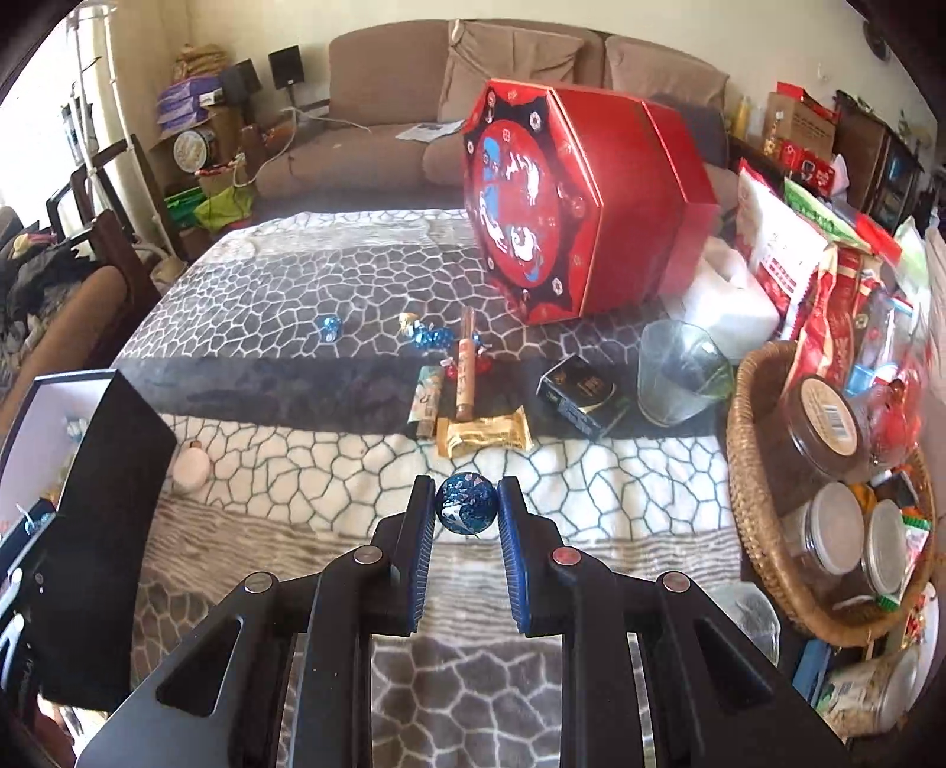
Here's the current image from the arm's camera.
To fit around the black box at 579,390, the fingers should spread 75 mm.
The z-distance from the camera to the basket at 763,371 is 272 mm.
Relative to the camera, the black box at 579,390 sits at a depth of 307 mm.
